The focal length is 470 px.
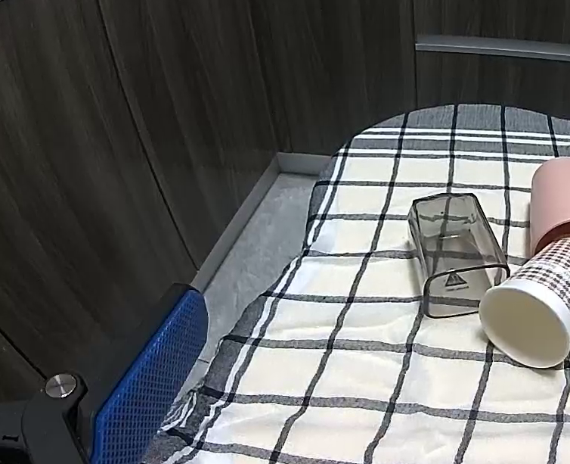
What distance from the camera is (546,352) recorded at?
27.8 centimetres

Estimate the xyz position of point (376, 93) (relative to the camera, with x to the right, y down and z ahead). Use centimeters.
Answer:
(20.8, -31.9, 102.7)

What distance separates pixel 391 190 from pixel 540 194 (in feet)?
0.526

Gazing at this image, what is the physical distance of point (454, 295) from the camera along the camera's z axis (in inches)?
14.27

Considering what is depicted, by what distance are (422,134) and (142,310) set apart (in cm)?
59.7

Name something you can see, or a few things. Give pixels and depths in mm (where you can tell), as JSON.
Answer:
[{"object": "smoky square transparent cup", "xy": [456, 251]}, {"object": "brown-checked paper cup", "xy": [543, 297], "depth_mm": 263}]

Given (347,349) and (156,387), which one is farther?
(347,349)

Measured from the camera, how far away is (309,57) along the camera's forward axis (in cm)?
103.1

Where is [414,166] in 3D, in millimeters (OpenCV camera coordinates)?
(143, -71, 496)

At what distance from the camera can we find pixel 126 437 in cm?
7.9

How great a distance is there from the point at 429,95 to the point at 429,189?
0.596 m

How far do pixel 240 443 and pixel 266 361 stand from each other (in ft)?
0.235

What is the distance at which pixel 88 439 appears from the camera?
7.1 cm

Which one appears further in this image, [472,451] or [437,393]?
[437,393]

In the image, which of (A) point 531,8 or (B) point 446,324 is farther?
(A) point 531,8

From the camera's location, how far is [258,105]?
1130 mm

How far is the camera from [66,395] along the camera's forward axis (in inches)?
3.08

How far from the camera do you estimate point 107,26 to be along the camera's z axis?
63.9 cm
